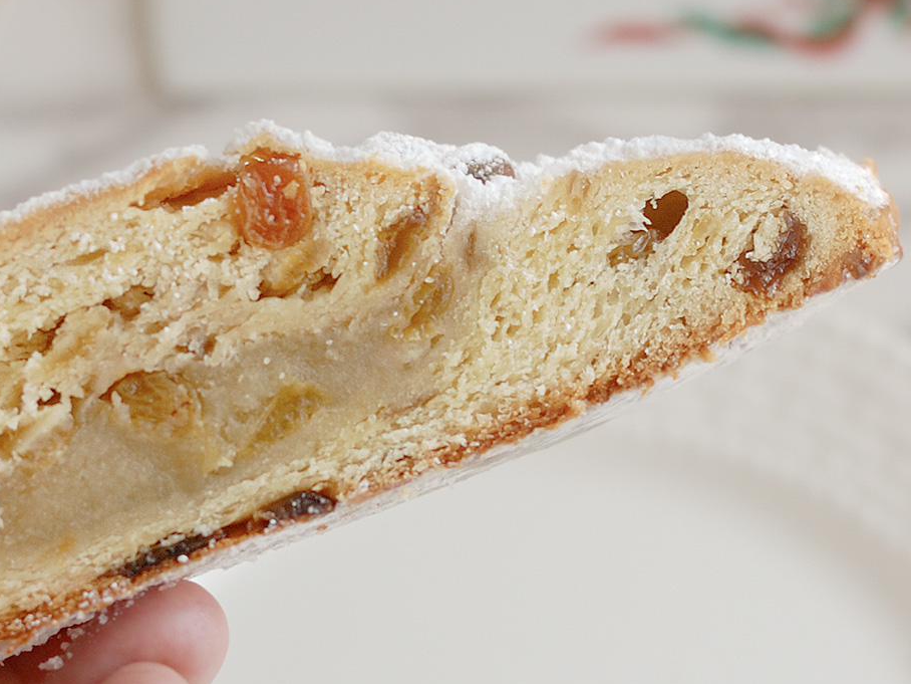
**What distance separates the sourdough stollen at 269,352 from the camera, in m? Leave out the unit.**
0.273

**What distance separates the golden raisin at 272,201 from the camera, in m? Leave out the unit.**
0.258

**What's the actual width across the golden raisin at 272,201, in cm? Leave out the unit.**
0.9

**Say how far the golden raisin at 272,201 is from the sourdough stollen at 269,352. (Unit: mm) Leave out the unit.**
23

